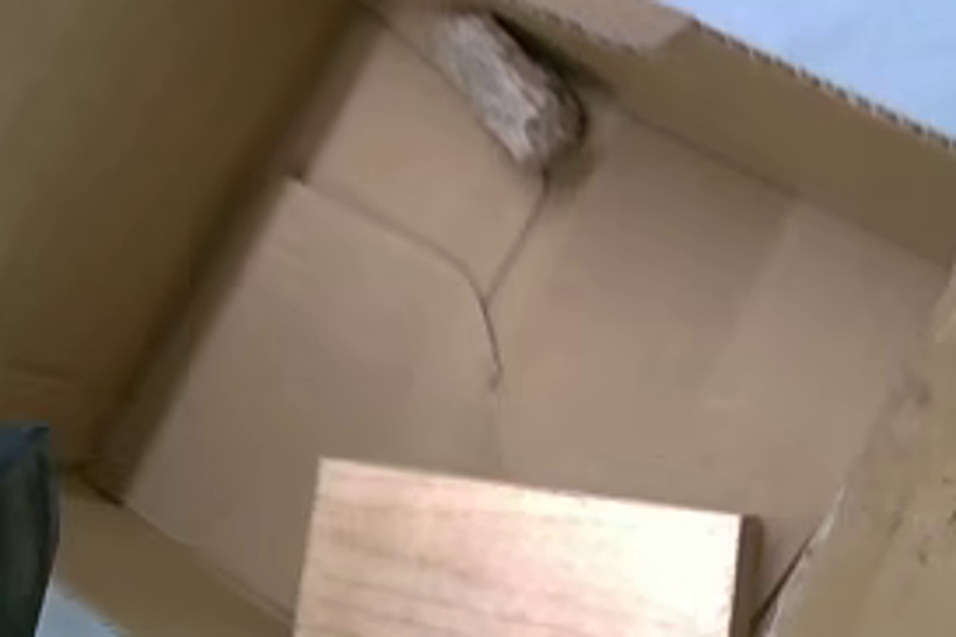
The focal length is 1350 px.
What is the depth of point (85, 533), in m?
0.408
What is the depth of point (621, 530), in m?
0.373
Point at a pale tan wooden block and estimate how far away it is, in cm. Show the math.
Location: (590, 607)
Opposite edges: (305, 569), (735, 631)
Apparent size = sqrt((735 - 305)**2 + (631 - 569)**2) = 434 px
Actual size ~ 12.6 cm
Depth = focal length * actual size / apparent size = 1350 * 12.6 / 434 = 39.2 cm
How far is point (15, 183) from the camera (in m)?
0.378
